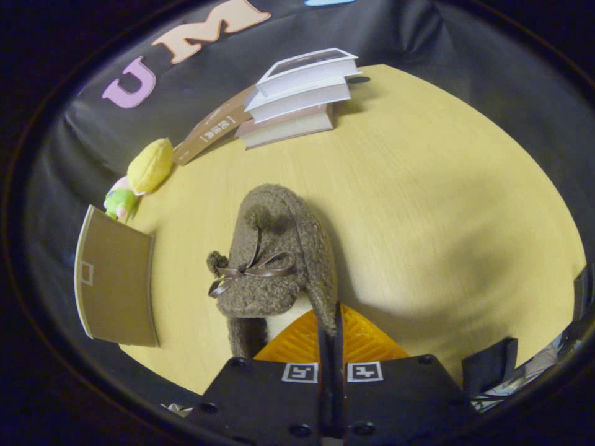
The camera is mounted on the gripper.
Input: Which of the two, the light wooden table at (458,217) or the brown carton at (210,131), is further from the camera?
[a] the light wooden table
[b] the brown carton
Output: b
Input: What's the distance from my viewpoint to point (257,135)?
[a] 1.315 metres
[b] 0.325 metres
[c] 2.645 metres
[d] 0.654 metres
Output: b
Input: please estimate depth for point (343,158)
[a] 0.525 metres
[b] 0.124 metres
[c] 0.255 metres
[d] 1.080 metres
Output: c
Input: Estimate how far the light wooden table at (458,217) lies from the brown carton at (210,131) in the physical scene.
[a] 0.118 metres
[b] 0.466 metres
[c] 0.235 metres
Output: b
Input: Depth reading at point (405,277)?
[a] 0.475 metres
[b] 0.163 metres
[c] 0.095 metres
[d] 0.278 metres
Output: b
